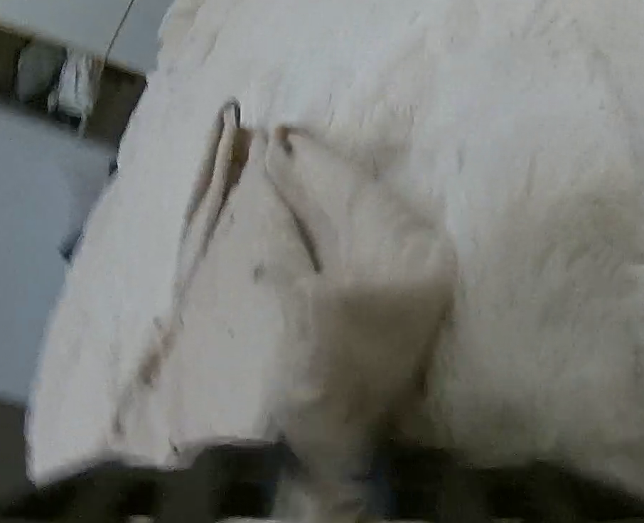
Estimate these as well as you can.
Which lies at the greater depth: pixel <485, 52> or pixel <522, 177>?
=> Pixel <485, 52>
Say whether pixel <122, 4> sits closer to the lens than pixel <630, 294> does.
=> Nope
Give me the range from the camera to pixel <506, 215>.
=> 13.2 centimetres
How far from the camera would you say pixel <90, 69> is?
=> 173.2 centimetres
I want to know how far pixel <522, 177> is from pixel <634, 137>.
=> 3.4 centimetres
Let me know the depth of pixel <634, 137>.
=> 10.5 centimetres
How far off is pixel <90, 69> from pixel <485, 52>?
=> 192.2 centimetres
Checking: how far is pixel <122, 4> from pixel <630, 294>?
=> 200.8 centimetres
